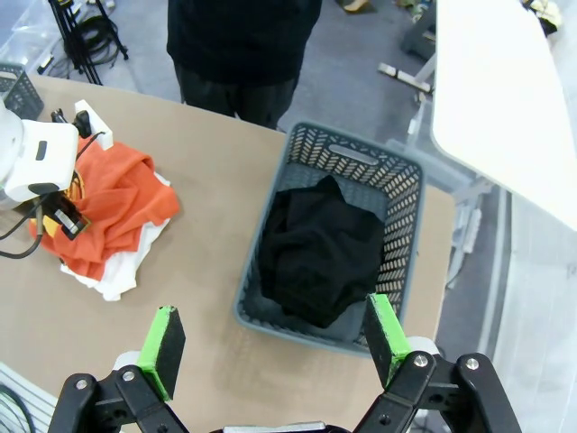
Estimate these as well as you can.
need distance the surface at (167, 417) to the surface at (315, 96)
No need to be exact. around 1764 mm
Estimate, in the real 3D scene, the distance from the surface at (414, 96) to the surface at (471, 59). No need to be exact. around 1056 mm
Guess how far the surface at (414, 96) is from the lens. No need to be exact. around 1761 mm
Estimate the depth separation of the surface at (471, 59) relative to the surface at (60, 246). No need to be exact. around 369 mm
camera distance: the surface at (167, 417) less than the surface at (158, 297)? yes
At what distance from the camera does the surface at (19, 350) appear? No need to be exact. around 418 mm
